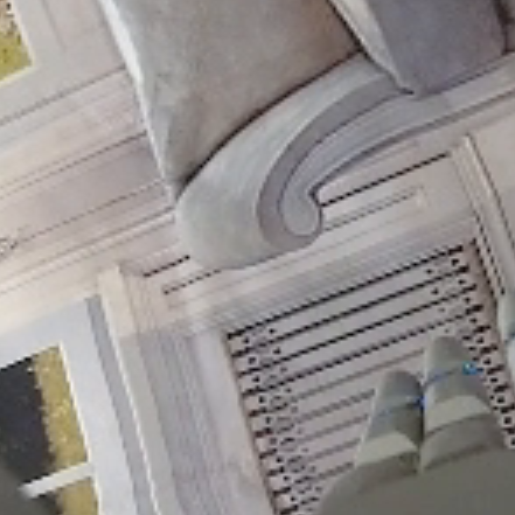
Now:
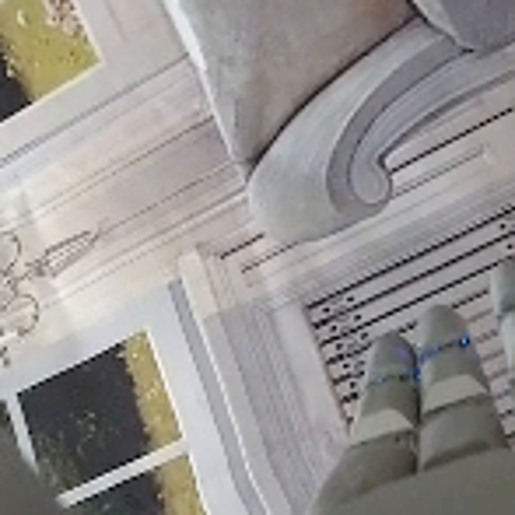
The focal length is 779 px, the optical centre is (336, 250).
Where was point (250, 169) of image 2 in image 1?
[180, 189]
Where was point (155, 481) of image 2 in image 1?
[56, 503]
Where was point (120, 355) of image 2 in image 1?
[30, 369]
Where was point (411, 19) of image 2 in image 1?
[353, 53]
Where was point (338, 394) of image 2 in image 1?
[252, 427]
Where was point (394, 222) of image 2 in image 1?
[322, 256]
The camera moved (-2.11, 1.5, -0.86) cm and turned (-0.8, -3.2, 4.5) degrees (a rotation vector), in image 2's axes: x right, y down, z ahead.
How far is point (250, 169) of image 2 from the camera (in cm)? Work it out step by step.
Match in image 1: (180, 189)
Lens distortion: small, but non-square pixels can throw off triangulation
Depth: about 58.2 cm
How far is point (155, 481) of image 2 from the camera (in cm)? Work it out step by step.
Match in image 1: (56, 503)
Lens distortion: small, but non-square pixels can throw off triangulation
Depth: about 58.1 cm
